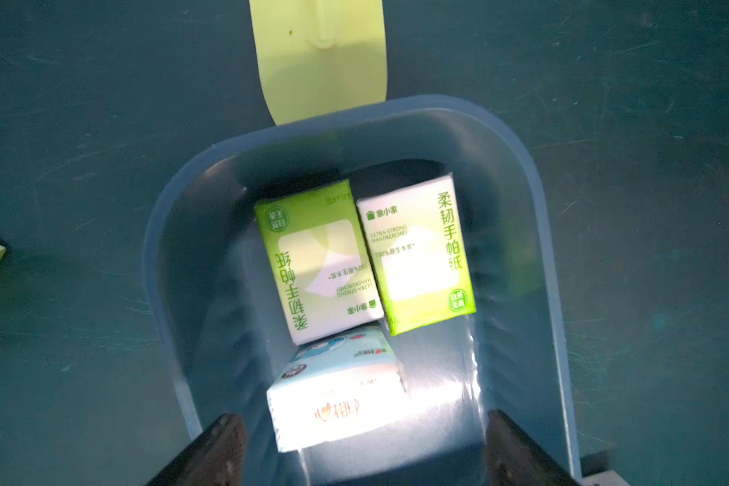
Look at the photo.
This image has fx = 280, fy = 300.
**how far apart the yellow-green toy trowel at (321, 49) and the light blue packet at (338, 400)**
about 6.4 inches

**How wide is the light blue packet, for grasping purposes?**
about 2.2 inches

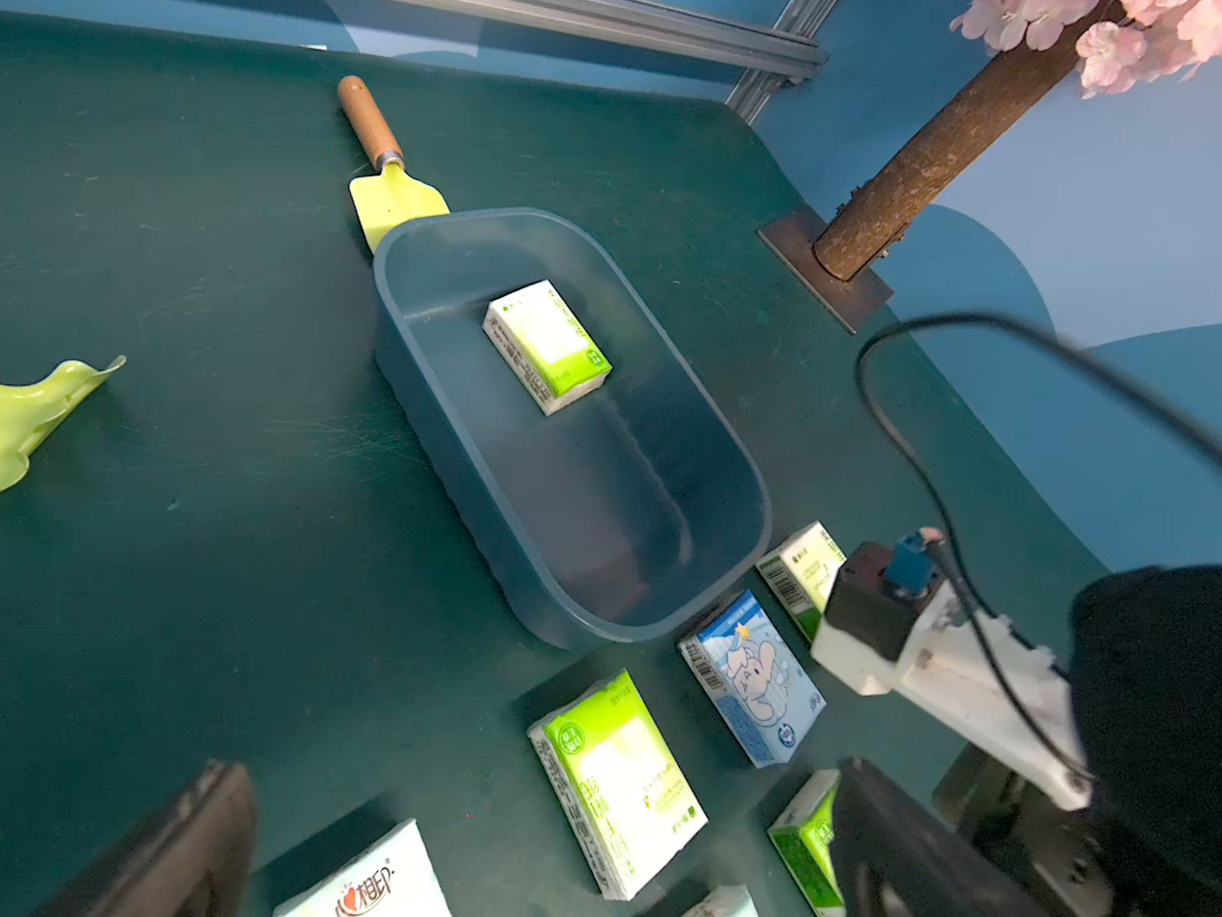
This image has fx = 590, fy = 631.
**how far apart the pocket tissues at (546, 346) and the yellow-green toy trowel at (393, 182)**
about 6.0 inches

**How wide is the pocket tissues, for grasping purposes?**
about 2.0 inches

